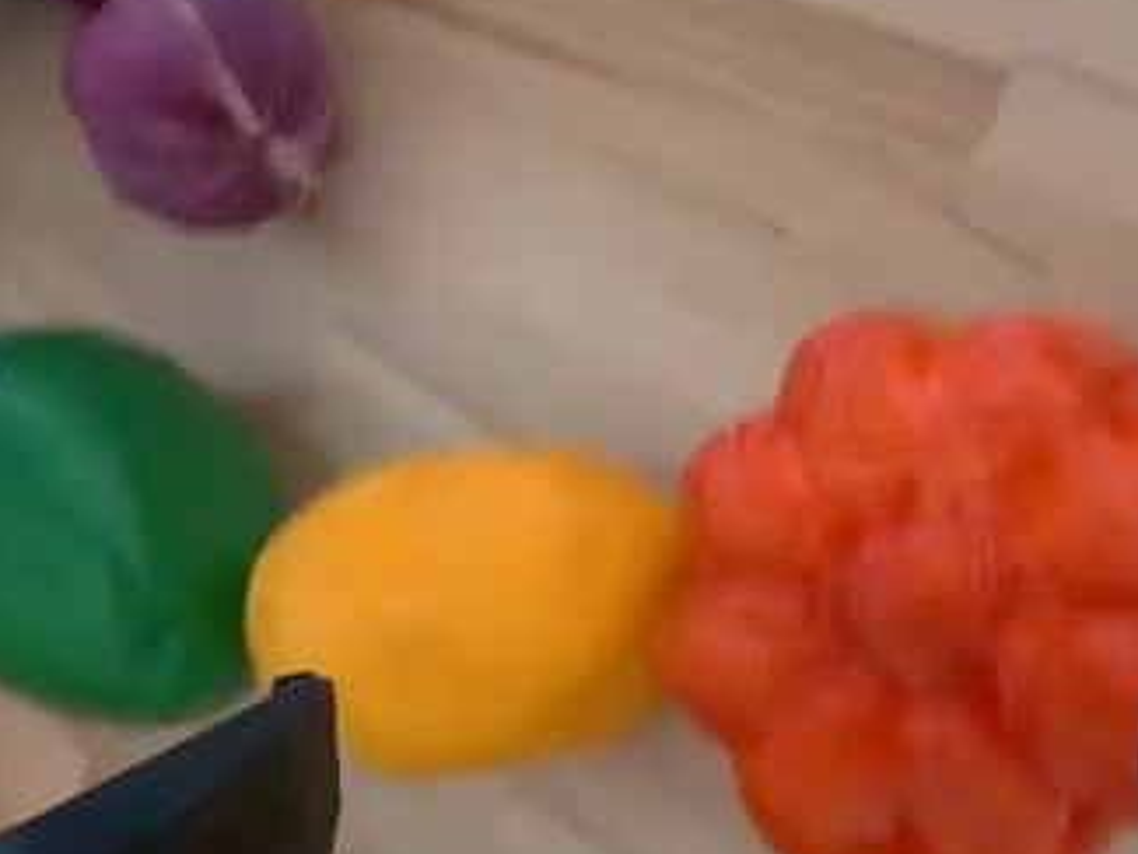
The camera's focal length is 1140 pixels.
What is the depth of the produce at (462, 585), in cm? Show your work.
True size ≈ 4.8 cm
Opposite edges: (462, 453), (462, 771)
Apparent size = 771 - 453 = 318 px
Depth = focal length × true size / apparent size = 1140 × 4.8 / 318 = 17.2 cm
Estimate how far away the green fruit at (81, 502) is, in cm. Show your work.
True size ≈ 6.6 cm
Opposite edges: (41, 698), (115, 341)
Apparent size = √((115 - 41)² + (698 - 341)²) = 365 px
Depth = focal length × true size / apparent size = 1140 × 6.6 / 365 = 20.6 cm
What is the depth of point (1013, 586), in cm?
12.5
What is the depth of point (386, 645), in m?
0.168
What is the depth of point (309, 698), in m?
0.100
